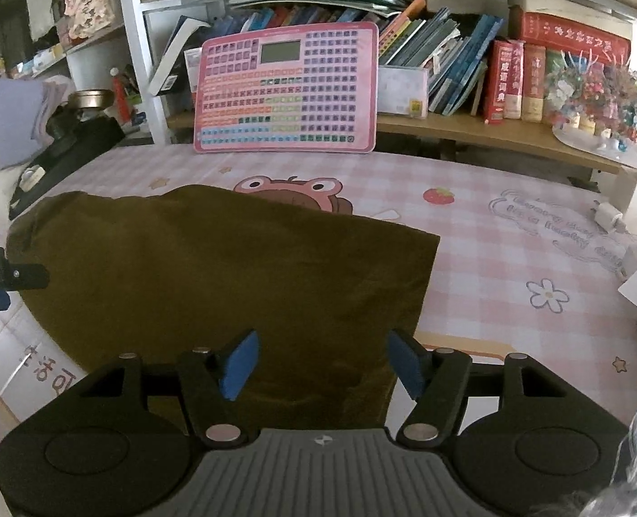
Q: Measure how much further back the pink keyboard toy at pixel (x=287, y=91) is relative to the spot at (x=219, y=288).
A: 21.4 centimetres.
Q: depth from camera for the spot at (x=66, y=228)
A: 32.9 centimetres.
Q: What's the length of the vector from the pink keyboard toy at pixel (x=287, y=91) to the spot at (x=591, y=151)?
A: 49.0 centimetres.
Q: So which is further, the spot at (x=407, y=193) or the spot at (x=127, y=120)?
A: The spot at (x=127, y=120).
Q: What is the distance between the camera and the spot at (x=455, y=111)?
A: 49.2 centimetres.
